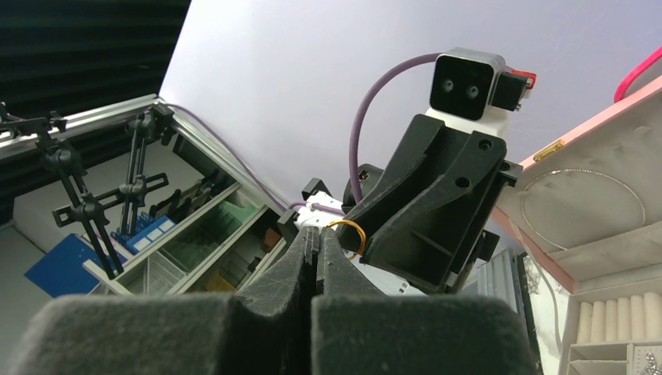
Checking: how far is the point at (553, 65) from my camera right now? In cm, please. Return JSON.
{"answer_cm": 57.5}

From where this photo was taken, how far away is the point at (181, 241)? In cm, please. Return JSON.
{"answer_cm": 232.6}

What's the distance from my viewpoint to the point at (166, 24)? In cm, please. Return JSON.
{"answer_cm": 243.1}

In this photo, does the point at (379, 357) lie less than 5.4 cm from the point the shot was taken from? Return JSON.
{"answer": true}

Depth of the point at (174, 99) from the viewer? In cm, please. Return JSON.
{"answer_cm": 90.1}

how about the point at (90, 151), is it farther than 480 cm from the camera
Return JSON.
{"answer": false}

